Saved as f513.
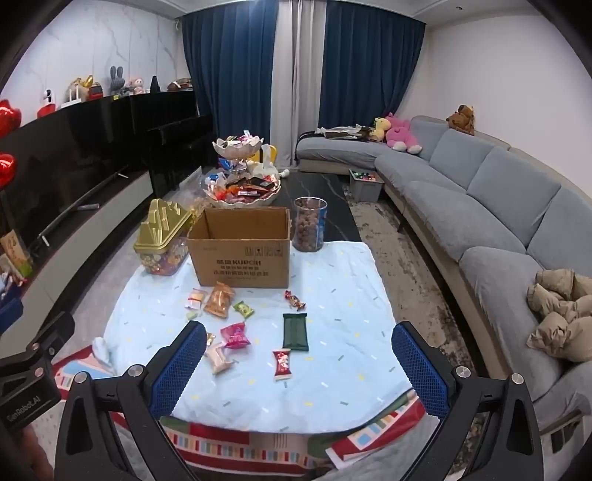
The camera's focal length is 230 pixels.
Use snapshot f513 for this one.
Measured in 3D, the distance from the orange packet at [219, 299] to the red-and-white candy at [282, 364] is 20.6 cm.
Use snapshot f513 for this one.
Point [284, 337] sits 45.1 cm from the camera.
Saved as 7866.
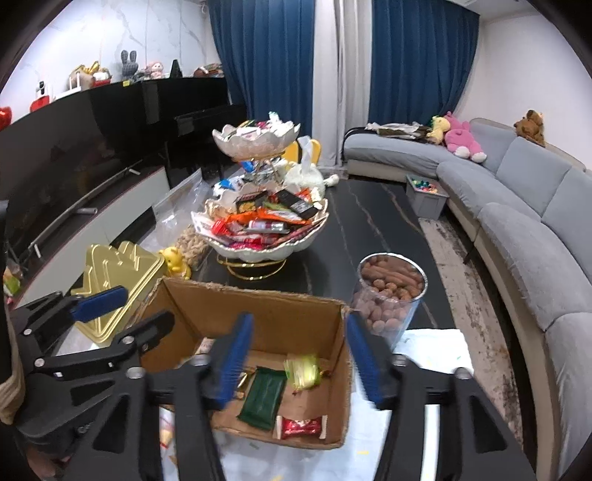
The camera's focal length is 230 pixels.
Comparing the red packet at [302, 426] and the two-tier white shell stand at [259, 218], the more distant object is the two-tier white shell stand.
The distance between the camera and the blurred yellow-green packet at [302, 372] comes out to 29.6 cm.
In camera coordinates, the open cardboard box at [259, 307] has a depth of 25.5 cm.
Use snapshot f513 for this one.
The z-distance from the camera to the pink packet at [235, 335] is 41.4 cm.
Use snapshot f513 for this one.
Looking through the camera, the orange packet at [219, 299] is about 48.8 cm away.
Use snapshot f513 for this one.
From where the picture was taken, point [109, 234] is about 116.3 cm away.
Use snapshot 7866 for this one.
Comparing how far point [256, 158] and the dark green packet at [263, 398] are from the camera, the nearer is the dark green packet at [263, 398].
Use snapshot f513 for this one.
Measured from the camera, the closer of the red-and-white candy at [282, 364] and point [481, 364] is the red-and-white candy at [282, 364].
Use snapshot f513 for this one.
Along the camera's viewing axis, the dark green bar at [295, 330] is 46.1 cm out.
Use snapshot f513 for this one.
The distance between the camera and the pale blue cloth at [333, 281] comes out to 58.9 cm.
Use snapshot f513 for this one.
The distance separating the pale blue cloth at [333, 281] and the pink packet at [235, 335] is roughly 29.1 cm.
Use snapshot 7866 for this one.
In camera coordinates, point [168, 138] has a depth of 126.7 cm.
